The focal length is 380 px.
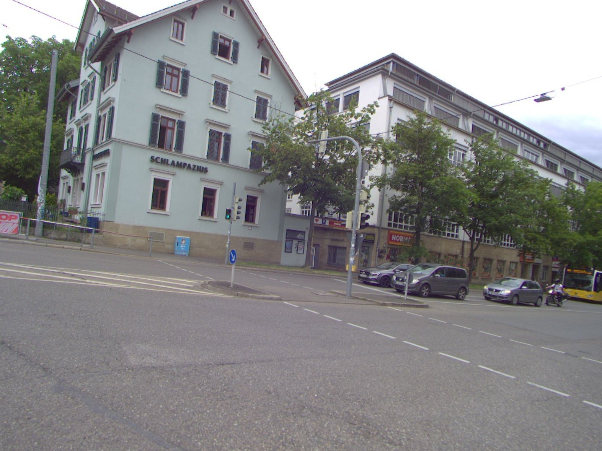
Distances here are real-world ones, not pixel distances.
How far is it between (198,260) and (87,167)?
9728 mm

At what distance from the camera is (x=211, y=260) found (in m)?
22.5

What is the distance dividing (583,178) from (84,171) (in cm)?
7001

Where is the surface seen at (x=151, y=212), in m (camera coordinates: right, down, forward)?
(-8.60, -0.71, 21.37)

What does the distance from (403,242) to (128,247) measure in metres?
23.4

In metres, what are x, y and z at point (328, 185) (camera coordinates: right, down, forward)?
(1.63, -2.29, 22.81)

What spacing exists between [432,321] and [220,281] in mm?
6588

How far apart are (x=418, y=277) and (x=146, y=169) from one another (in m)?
15.7

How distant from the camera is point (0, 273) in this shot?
8.03 m

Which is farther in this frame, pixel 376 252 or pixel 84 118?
pixel 376 252

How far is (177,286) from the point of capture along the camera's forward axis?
10039mm

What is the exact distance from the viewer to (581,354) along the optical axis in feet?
29.5

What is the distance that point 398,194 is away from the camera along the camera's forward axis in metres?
34.3

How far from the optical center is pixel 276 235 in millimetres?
26552

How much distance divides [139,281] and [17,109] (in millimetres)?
32559

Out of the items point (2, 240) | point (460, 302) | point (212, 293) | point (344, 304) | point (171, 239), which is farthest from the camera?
point (171, 239)

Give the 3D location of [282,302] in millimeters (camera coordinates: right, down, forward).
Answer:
(-487, 1943, 9826)

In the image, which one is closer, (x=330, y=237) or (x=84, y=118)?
(x=84, y=118)

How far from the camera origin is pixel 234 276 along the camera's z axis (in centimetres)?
1557

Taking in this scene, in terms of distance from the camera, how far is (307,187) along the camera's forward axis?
23886 millimetres

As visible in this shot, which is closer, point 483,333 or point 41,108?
point 483,333

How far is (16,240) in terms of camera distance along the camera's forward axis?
15.9 metres

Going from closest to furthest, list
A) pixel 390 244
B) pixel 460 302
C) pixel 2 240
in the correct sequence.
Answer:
pixel 2 240
pixel 460 302
pixel 390 244
